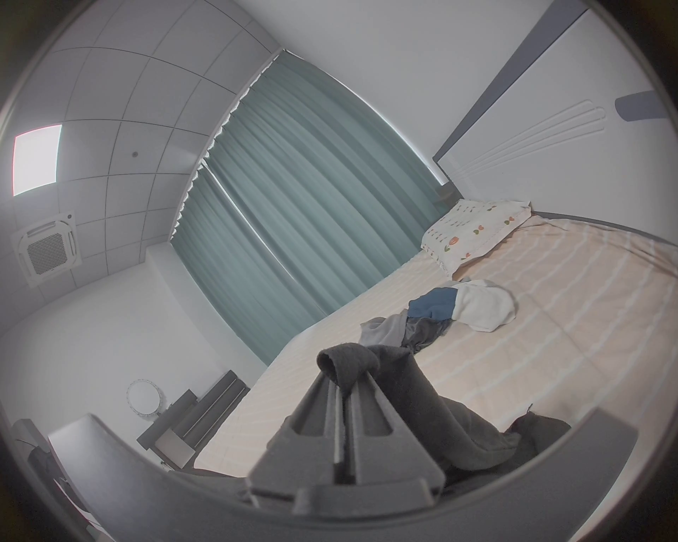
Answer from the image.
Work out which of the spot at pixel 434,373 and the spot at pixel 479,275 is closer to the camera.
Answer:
the spot at pixel 434,373
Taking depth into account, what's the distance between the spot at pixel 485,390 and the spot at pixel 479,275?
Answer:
40.7 cm
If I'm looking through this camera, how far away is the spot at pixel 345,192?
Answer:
155.6 cm
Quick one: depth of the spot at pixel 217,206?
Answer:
197.3 cm
